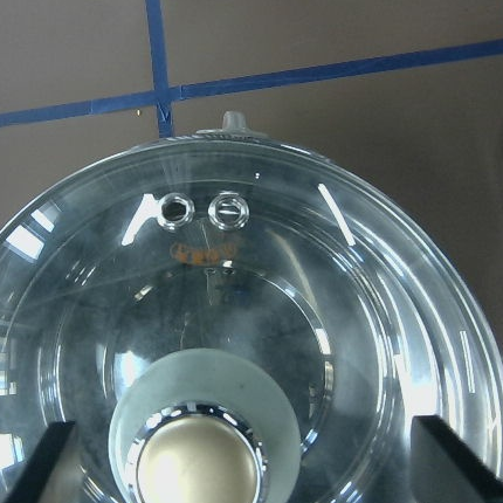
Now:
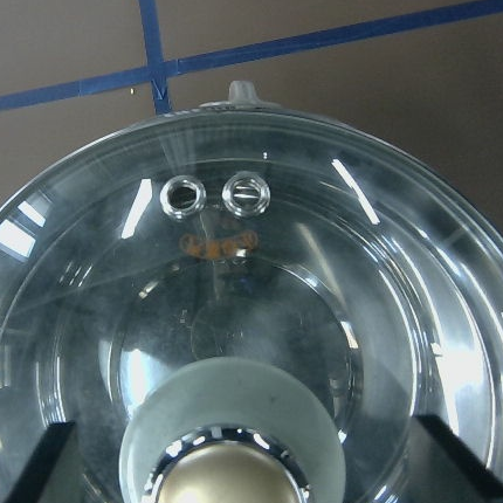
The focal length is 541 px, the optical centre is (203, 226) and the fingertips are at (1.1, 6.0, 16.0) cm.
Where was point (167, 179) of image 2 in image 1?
[163, 195]
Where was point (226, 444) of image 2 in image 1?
[199, 417]
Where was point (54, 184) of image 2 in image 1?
[64, 195]
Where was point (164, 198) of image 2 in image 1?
[159, 211]
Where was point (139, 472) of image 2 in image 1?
[125, 443]
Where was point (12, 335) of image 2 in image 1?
[19, 328]
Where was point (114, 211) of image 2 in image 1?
[116, 220]
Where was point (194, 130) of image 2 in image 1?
[189, 154]
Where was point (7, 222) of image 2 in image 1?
[21, 228]
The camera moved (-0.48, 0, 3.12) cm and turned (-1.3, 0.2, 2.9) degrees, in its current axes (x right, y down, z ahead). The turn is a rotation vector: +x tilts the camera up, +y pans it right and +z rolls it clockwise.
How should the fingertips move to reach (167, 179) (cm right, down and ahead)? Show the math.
Same point in image 1: (163, 195)
Lens distortion: small
Corrected for the turn = (163, 195) rotated by (1.3, -0.2, -2.9) degrees = (159, 185)
Disparity in x = 159 - 167 = -8 px, too small to triangulate
Depth ~ 21.4 cm
Right of the camera = (x - centre x) * depth / focal length = (167 - 203) * 21.4 / 541 = -1.4 cm
Down from the camera = (y - centre y) * depth / focal length = (179 - 226) * 21.4 / 541 = -1.9 cm
From the fingertips = (right, down, depth) - fingertips = (-1.4, -1.9, 21.4) - (1.1, 6.0, 16.0) = (-2.5, -7.9, 5.4) cm
Between the fingers? no
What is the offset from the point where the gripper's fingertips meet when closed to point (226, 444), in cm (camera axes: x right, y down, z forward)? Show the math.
Same point in image 1: (199, 417)
Lens distortion: small
Corrected for the turn = (199, 417) rotated by (1.3, -0.2, -2.9) degrees = (206, 403)
Disparity in y = 403 - 444 = -41 px
Pixels from centre = 403 - 226 = 177 px
Depth = (focal length * move down - pixels from centre * move ahead) / disparity = (541 * 0 - 177 * 3.12) / (-41) = (0 - 552.24) / (-41) = -552.24 / (-41) = 13.5 cm
Right of the camera = (x - centre x) * depth / focal length = (226 - 203) * 13.5 / 541 = 0.6 cm
Down from the camera = (y - centre y) * depth / focal length = (444 - 226) * 13.5 / 541 = 5.4 cm
From the fingertips = (right, down, depth) - fingertips = (0.6, 5.4, 13.5) - (1.1, 6.0, 16.0) = (-0.5, -0.6, -2.5) cm
Between the fingers? yes
